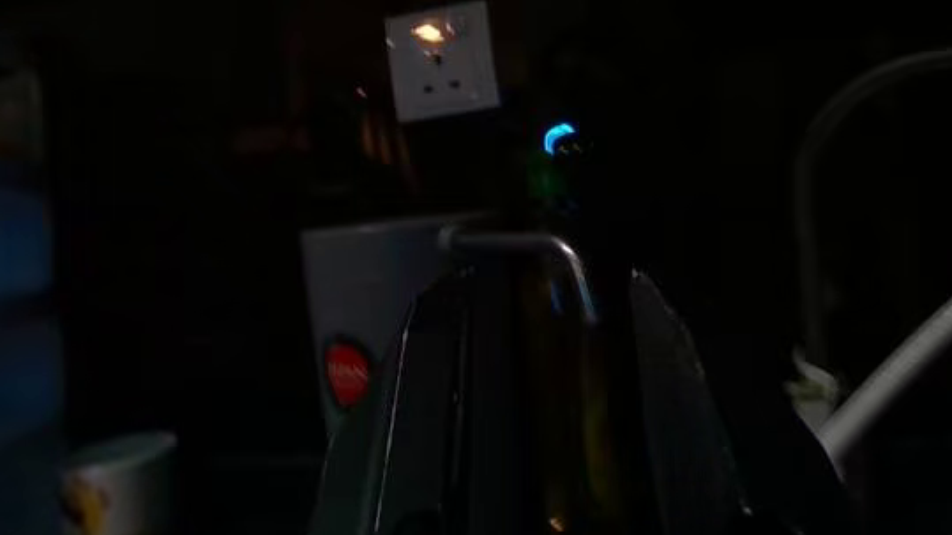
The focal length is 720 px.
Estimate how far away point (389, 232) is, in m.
0.40
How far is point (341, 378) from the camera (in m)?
0.40
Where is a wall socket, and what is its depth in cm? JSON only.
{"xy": [444, 60], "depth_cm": 53.9}
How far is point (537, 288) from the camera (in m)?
0.45
